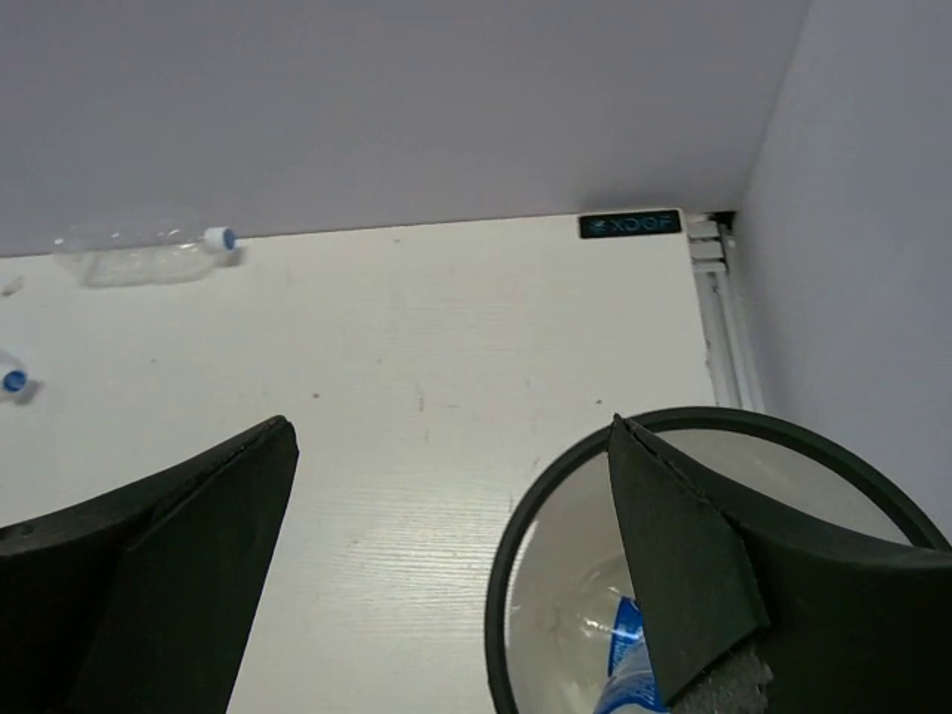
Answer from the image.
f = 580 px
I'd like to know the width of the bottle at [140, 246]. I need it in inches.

3.5 inches

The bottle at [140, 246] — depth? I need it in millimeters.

720 millimeters

